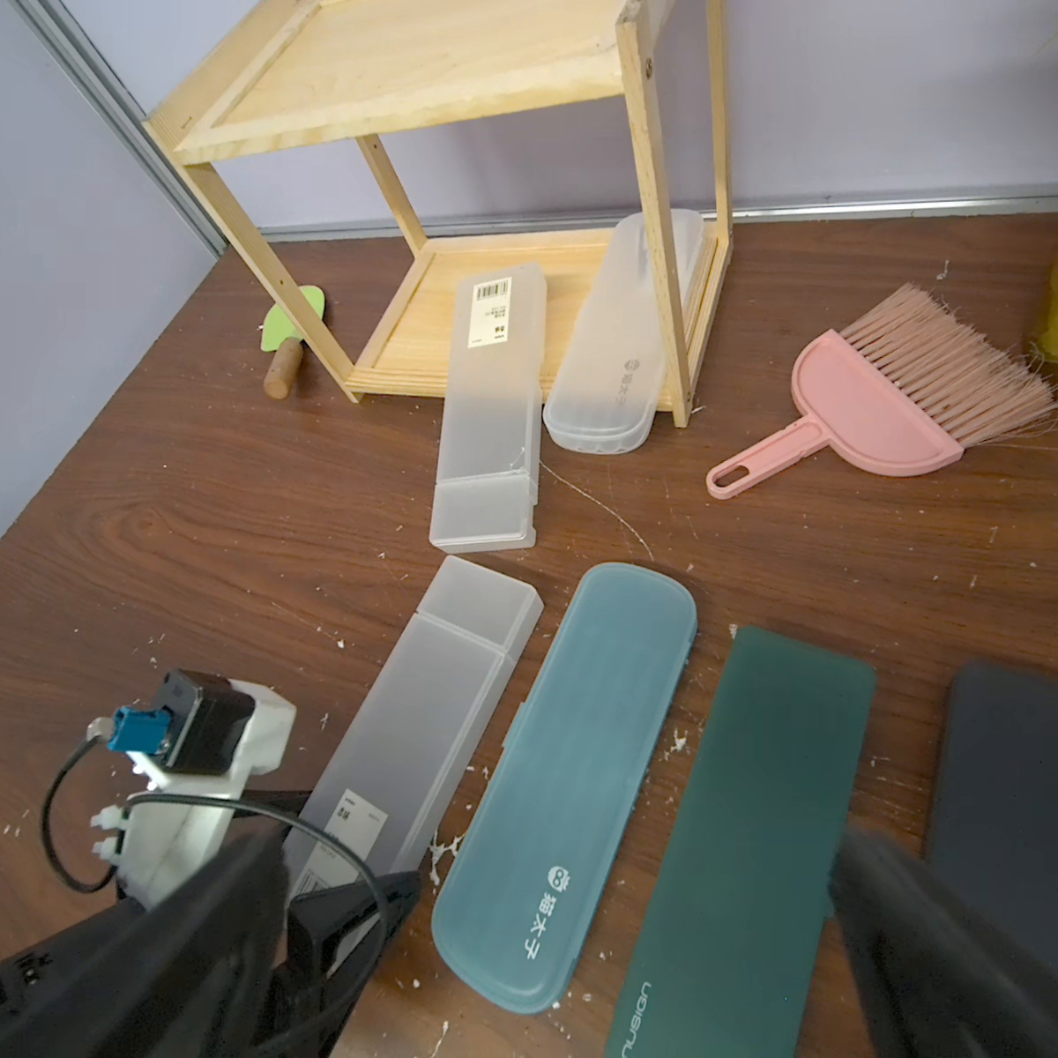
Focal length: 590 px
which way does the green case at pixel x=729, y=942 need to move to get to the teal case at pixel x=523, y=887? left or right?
left
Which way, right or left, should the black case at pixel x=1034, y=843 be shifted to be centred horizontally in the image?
left
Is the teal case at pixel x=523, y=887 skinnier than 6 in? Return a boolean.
True
